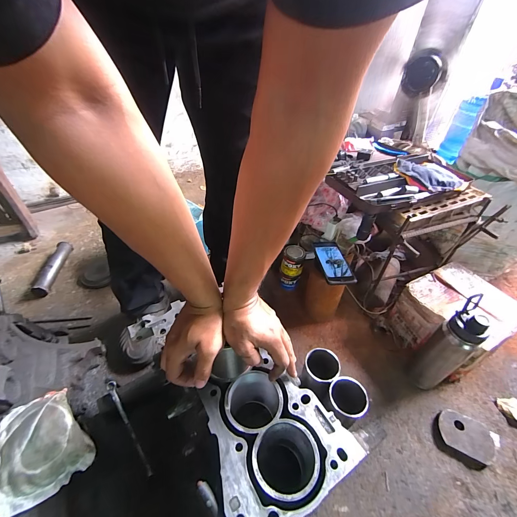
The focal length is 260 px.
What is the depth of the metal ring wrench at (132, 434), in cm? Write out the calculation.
Opposite edges: (109, 381), (149, 477)
Physical span across the view ≈ 22.7 cm
Span in pixels = √((149 − 109)² + (477 − 381)²) = 104 px
Distance = focal length × physical span ÷ span in pixels = 260 × 22.7 ÷ 104 = 56.8 cm
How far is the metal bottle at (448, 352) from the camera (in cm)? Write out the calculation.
Opposite edges: (481, 315), (415, 386)
Physical span across the view ≈ 22.8 cm
Span in pixels = √((481 − 415)² + (386 − 315)²) = 97 px
Distance = focal length × physical span ÷ span in pixels = 260 × 22.8 ÷ 97 = 61.1 cm
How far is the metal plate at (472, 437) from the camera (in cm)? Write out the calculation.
Opposite edges: (437, 418), (497, 450)
Physical span across the view ≈ 15.4 cm
Span in pixels = √((497 − 437)² + (450 − 418)²) = 68 px
Distance = focal length × physical span ÷ span in pixels = 260 × 15.4 ÷ 68 = 58.9 cm
